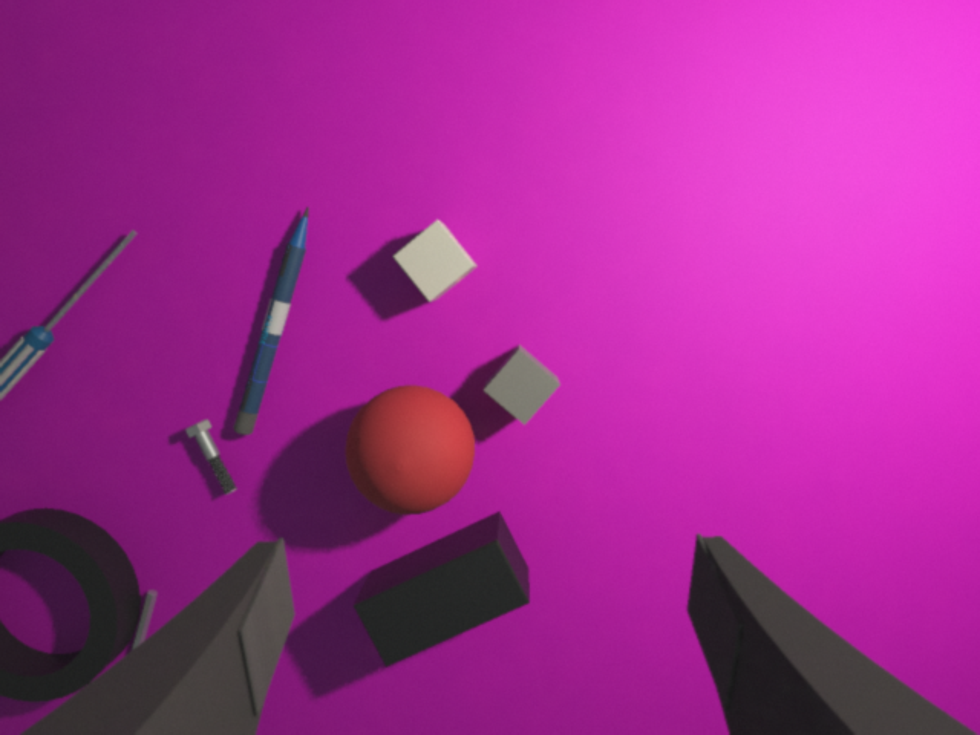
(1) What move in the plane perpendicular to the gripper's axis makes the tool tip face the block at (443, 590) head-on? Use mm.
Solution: left 23 mm; down 167 mm
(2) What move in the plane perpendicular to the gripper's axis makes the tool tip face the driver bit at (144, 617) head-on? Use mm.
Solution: left 203 mm; down 218 mm
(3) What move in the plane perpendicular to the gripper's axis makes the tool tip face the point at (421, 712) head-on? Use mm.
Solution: left 40 mm; down 275 mm
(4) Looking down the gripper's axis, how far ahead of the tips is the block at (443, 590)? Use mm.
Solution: 191 mm
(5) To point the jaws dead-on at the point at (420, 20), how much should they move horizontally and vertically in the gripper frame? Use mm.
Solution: left 35 mm; up 104 mm
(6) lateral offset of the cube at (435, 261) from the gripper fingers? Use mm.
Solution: left 26 mm
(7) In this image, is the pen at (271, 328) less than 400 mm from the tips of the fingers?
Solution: yes
